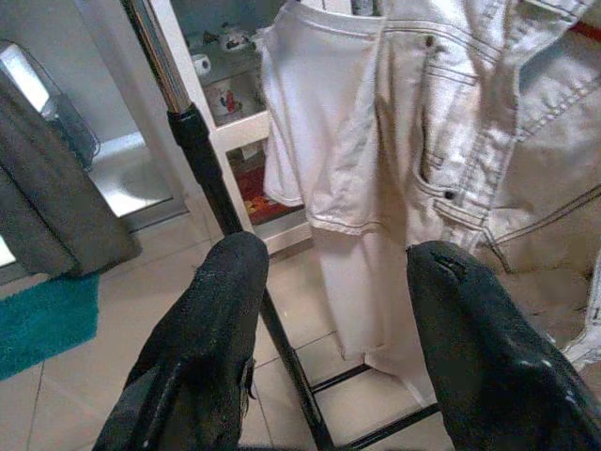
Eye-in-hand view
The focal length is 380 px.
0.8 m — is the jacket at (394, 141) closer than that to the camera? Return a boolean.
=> true
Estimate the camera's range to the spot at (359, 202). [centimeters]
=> 45.0 cm
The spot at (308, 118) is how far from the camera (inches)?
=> 18.7 in
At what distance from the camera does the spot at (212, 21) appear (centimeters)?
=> 87.9 cm
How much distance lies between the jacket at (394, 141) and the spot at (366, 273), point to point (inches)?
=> 10.9 in
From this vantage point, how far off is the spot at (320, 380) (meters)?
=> 0.891 m
